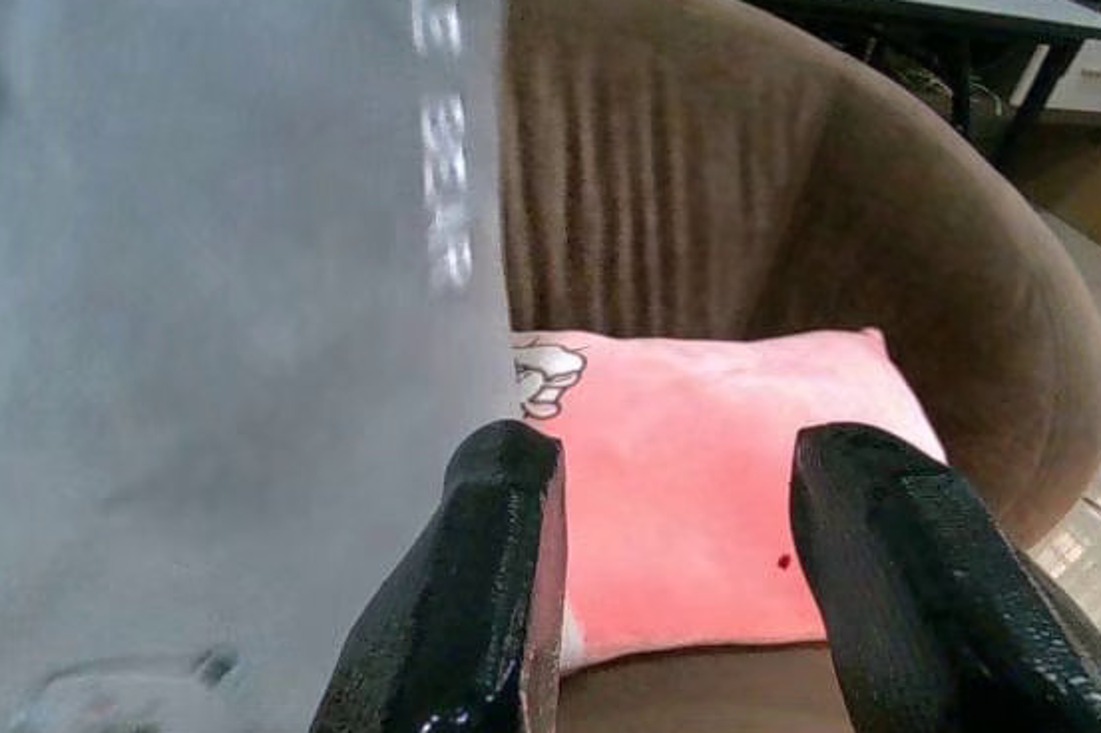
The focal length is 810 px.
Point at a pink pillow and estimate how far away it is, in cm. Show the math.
Position in the image: (679, 431)
Edges: (722, 344), (757, 642)
Size in the image = √((757 - 722)² + (642 - 344)²) = 300 px
True size ≈ 19.1 cm
Distance from the camera = focal length · true size / size in the image = 810 · 19.1 / 300 = 51.6 cm
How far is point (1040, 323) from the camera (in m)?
0.585
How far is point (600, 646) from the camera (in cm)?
42.6
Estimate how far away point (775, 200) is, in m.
0.647
